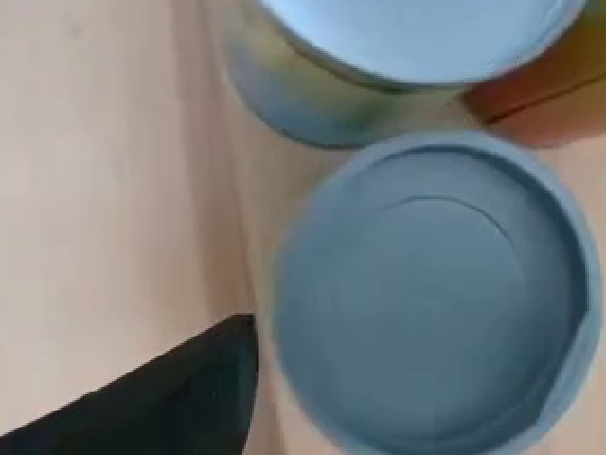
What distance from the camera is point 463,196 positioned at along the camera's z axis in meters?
0.117

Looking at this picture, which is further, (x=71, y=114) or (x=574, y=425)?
(x=71, y=114)

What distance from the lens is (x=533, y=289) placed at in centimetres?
11.9

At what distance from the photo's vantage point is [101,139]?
23.5 centimetres

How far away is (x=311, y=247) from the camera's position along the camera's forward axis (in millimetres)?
116

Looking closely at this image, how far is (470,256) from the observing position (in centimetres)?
11.9

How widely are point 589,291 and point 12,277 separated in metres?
0.197

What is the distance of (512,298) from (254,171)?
10.3 centimetres

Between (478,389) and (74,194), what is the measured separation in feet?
0.555

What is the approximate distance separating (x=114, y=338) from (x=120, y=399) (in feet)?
0.552

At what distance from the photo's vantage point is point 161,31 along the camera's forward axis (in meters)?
0.236

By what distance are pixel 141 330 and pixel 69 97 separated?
0.289ft

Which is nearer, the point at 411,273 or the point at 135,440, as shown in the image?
the point at 135,440

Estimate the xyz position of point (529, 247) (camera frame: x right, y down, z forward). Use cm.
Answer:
(4.6, 0.4, 11.8)

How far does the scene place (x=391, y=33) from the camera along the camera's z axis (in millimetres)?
101

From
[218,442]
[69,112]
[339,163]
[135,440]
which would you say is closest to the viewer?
[135,440]

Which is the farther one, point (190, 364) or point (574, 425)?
point (574, 425)

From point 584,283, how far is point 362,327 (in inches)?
1.80

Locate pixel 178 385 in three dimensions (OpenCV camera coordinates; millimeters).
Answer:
(-15, 20, 79)

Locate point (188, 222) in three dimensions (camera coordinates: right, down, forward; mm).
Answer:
(-41, -2, 238)

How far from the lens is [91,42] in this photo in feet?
0.770

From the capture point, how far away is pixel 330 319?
118 millimetres

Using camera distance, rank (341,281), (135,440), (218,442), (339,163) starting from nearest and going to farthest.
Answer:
1. (135,440)
2. (218,442)
3. (341,281)
4. (339,163)
